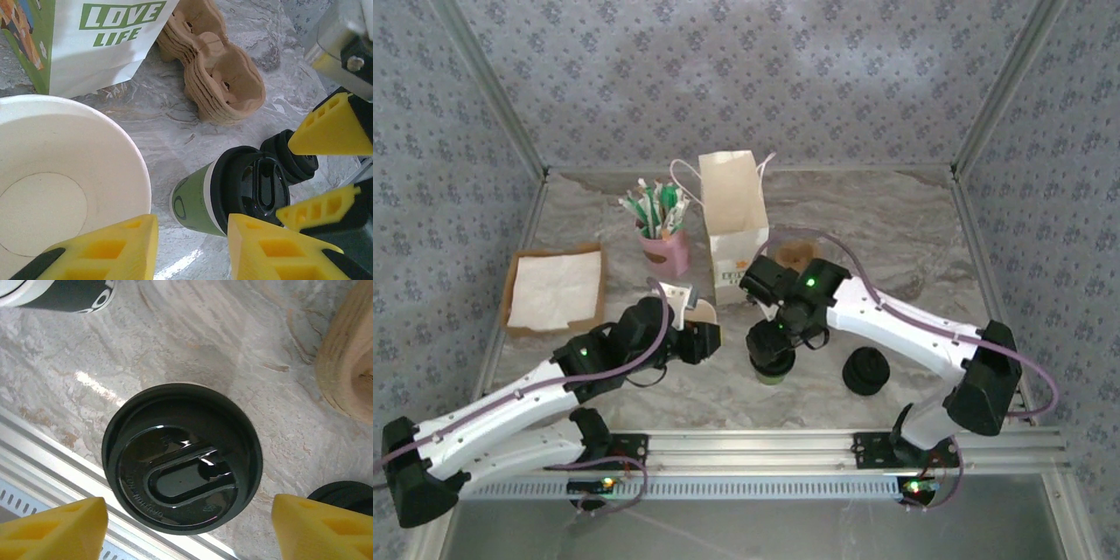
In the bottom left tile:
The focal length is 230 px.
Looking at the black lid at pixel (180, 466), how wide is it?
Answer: Roughly 3.2 inches
